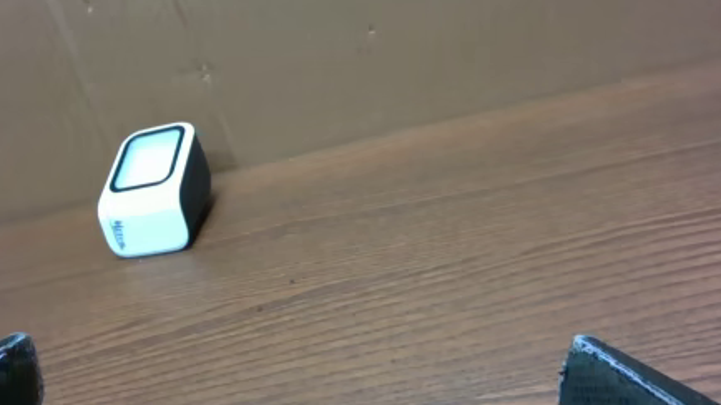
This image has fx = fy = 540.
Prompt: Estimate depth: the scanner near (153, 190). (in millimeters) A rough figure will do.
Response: It's roughly 493 mm from the lens.

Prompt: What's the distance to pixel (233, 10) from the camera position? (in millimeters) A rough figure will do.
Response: It's roughly 564 mm from the lens.

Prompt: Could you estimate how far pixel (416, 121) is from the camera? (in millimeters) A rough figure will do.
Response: About 628 mm from the camera.

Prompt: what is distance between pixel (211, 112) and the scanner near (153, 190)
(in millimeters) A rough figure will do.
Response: They're about 159 mm apart.

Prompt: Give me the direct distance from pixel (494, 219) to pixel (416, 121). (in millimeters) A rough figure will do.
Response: It's about 218 mm.

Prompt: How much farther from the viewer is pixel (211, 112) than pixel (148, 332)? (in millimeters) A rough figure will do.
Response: by 204 mm

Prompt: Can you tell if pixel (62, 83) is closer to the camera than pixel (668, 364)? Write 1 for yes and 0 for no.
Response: 0

